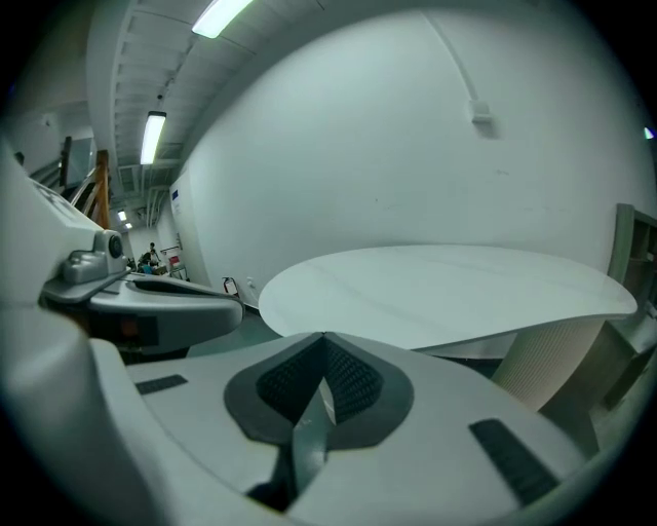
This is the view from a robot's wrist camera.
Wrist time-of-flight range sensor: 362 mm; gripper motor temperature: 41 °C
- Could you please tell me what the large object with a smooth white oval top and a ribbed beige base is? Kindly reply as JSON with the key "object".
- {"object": "table"}
- How far does the camera sit from the white round table at pixel <440, 288>? Answer in mm. Roughly is fine. Don't use digits.
- two hundred ninety-eight millimetres
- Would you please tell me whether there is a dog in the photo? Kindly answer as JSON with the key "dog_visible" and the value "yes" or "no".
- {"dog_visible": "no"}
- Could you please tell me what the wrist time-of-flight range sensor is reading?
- The wrist time-of-flight range sensor is reading 362 mm.
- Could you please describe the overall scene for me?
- This is a wide, fisheye view of an indoor space with pale walls and bright ceiling lights. A light-coloured robot gripper with dark parts fills the foreground, and a piece of furniture with a pale, smooth top stands beyond it against the wall. On the left, more pale machinery is visible, with a corridor-like area stretching into the background.
